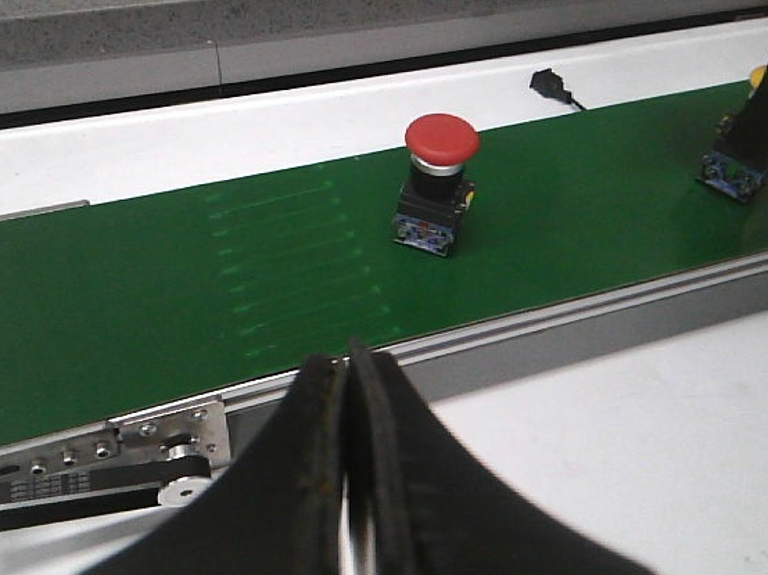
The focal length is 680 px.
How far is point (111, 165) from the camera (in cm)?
53.9
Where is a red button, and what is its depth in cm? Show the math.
Pixel: (442, 140)
Opposite edges: (405, 139), (478, 139)
Size in the image = 478 - 405 = 73 px
Actual size ~ 3.6 cm
Depth = focal length * actual size / size in the image = 680 * 3.6 / 73 = 33.5 cm
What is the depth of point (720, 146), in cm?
41.2
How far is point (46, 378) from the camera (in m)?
0.332
